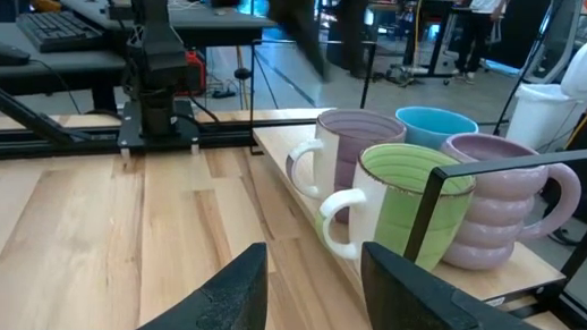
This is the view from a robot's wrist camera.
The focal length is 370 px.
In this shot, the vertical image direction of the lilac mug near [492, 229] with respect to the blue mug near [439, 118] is down.
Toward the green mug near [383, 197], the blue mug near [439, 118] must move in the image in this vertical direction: down.
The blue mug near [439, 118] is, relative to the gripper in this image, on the right.
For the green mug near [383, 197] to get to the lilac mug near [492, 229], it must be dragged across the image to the right.
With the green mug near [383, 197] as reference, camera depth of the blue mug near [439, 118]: farther.
